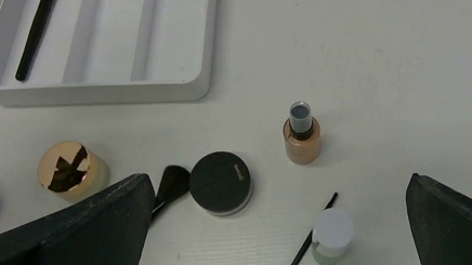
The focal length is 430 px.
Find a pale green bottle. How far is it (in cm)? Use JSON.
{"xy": [331, 237], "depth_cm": 30.9}
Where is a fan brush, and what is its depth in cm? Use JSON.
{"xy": [38, 17], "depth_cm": 54.7}
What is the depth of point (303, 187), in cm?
44.5
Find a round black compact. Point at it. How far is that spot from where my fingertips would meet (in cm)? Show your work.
Where the fingertips would meet: at (276, 183), depth ≈ 14.9 cm
Round black compact: at (221, 182), depth ≈ 42.8 cm
Forward = object depth − fingertip depth = 42.8 − 14.9 = 27.9 cm
Right of the fingertips ≈ -5.5 cm
Down from the fingertips ≈ 3.8 cm
Distance = √(forward² + right² + down²) = √(27.9² + (-5.5)² + 3.8²) = 28.7 cm
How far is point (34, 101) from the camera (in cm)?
49.7
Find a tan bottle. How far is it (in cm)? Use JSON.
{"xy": [301, 137], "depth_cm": 40.4}
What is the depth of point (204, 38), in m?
0.49
